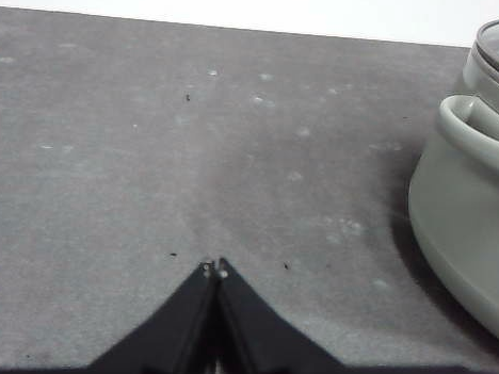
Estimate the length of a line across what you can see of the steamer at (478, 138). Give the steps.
Real span ≈ 16.9 cm
Edge pixels: (478, 31), (478, 321)
Apparent span = 321 - 31 = 290 px
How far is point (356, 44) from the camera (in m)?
0.738
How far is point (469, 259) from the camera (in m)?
0.260
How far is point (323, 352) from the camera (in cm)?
8.2
